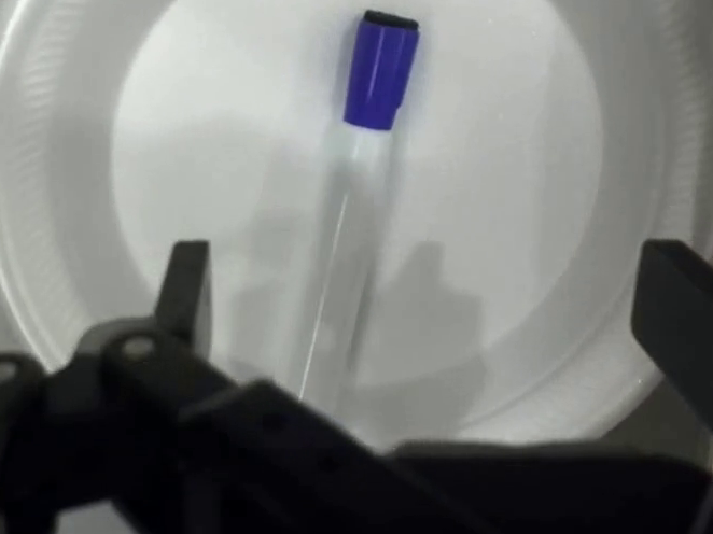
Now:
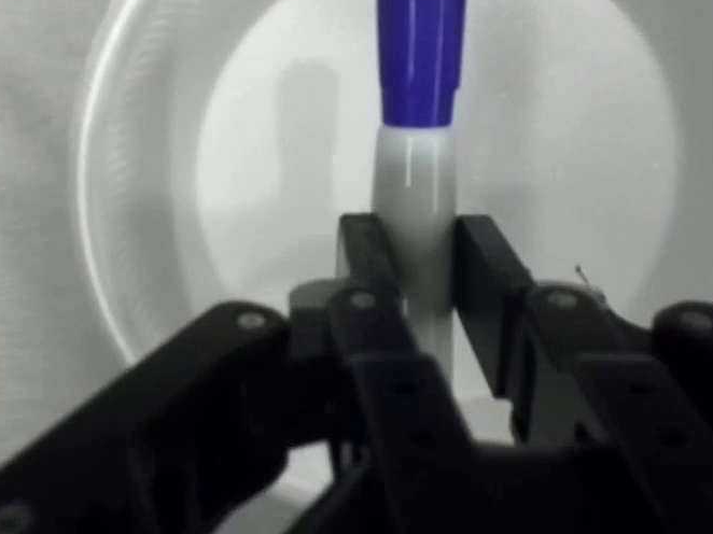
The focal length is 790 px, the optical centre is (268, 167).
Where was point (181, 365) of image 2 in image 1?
on the gripper
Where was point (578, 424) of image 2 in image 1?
on the gripper
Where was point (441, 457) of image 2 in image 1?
on the gripper
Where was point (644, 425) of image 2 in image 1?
on the gripper
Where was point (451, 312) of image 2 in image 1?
moved
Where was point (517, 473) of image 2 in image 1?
on the gripper
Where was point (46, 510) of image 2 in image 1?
on the gripper
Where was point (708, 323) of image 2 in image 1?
on the gripper
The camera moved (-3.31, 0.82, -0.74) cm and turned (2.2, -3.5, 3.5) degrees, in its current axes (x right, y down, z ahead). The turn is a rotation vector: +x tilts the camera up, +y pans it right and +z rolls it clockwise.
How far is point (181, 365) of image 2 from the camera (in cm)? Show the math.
Match in image 1: it moves with the camera, so can't triangulate
Estimated depth ≈ 10.9 cm
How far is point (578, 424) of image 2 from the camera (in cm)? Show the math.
Match in image 1: it moves with the camera, so can't triangulate
Estimated depth ≈ 10.1 cm
